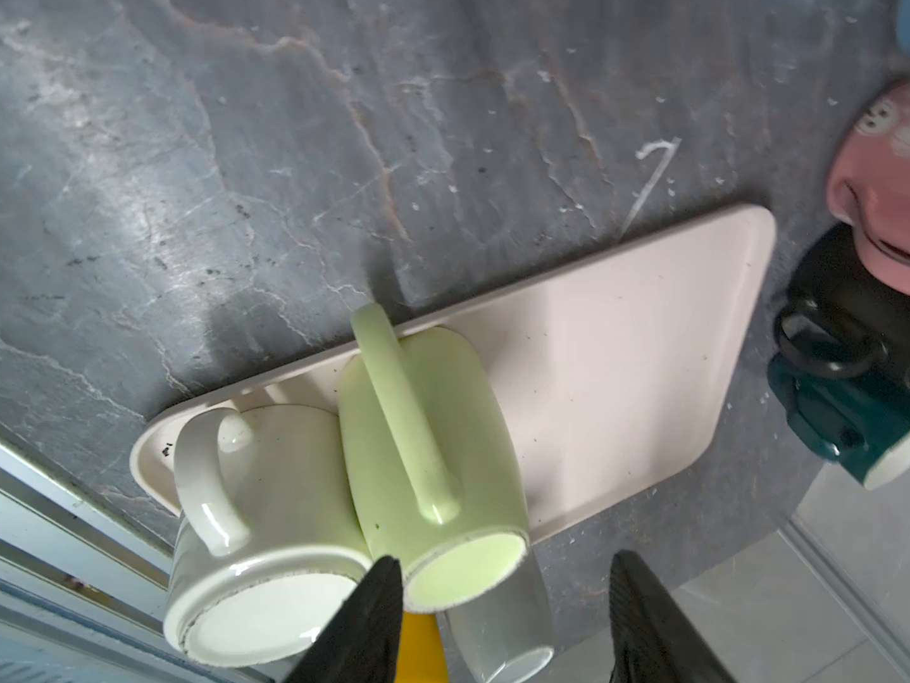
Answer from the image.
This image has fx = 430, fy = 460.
Q1. For the teal mug seen at <872, 423> to have a larger x coordinate than the broad handle seen at <210, 513>, which way must the x-axis increase across the image: right or left?
A1. Right.

Q2. For a grab at the centre of this view, which way would the grab be too far relative to the broad handle seen at <210, 513>, right or left?
A2. Right.

Q3. Cutting a taut straight cable from the camera to each object, which object, the teal mug seen at <872, 423> or the broad handle seen at <210, 513>, gets the longer cable?
A3. The teal mug.

Q4. Suppose someone insists the black mug seen at <907, 336> is not farther from the camera than the broad handle seen at <210, 513>. Are they wrong or right?
A4. Wrong.

Q5. If this photo were rotated 360 degrees, which side would the black mug seen at <907, 336> be on, left or right?
A5. Right.

